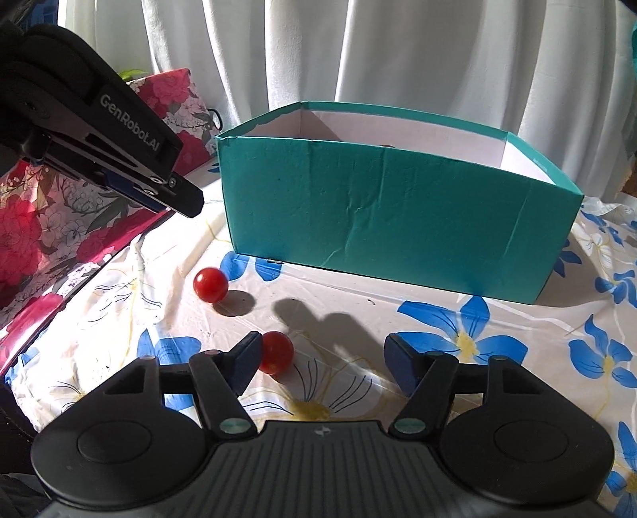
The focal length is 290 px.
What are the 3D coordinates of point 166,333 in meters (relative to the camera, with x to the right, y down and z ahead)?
(-0.113, 0.048, 0.192)

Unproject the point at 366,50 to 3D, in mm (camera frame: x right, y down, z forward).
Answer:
(73, -360, 392)

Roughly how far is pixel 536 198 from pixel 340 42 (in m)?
0.431

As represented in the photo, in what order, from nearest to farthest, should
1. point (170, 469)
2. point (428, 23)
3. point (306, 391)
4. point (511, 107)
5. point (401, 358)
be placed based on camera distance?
1. point (170, 469)
2. point (401, 358)
3. point (306, 391)
4. point (428, 23)
5. point (511, 107)

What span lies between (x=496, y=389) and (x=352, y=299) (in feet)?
0.533

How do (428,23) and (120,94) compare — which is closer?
(120,94)

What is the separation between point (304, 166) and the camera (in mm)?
196

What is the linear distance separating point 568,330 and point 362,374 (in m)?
0.191

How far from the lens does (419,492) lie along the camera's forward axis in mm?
37

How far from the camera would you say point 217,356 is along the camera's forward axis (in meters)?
0.099

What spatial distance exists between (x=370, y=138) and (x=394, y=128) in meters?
0.035

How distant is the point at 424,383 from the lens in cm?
7.4

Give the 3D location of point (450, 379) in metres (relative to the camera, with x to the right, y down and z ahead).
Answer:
(0.036, 0.032, 0.075)

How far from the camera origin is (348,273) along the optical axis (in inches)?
9.73

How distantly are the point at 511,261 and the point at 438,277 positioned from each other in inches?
2.46

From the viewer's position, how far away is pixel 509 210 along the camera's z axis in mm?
174

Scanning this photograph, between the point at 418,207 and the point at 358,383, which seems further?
the point at 418,207

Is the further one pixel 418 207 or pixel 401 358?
pixel 418 207

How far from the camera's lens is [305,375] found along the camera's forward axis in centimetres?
17.4

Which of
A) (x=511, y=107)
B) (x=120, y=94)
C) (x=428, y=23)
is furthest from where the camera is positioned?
(x=511, y=107)

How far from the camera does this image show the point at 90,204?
0.306m

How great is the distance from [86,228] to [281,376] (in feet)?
1.113

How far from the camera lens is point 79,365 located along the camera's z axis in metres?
0.161
